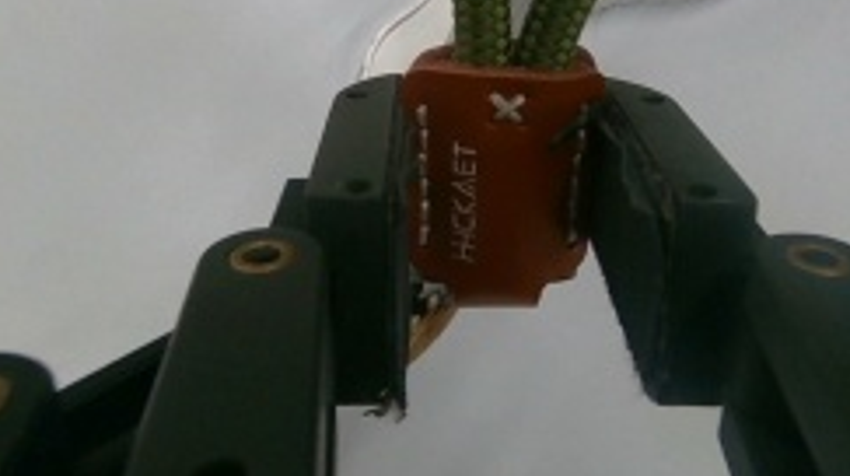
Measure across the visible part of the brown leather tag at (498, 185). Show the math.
Real size: about 3.3 cm
Edge pixels: (493, 301), (504, 66)
Size in the image = sqrt((504 - 493)^2 + (301 - 66)^2) = 235 px
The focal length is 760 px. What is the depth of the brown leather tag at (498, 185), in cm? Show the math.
Depth = focal length * real size / size in the image = 760 * 3.3 / 235 = 10.7 cm
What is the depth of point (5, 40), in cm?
23.3
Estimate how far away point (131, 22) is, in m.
0.242
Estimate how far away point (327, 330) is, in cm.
7.0
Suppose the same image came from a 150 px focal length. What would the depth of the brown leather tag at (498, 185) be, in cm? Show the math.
Depth = focal length * real size / size in the image = 150 * 3.3 / 235 = 2.1 cm
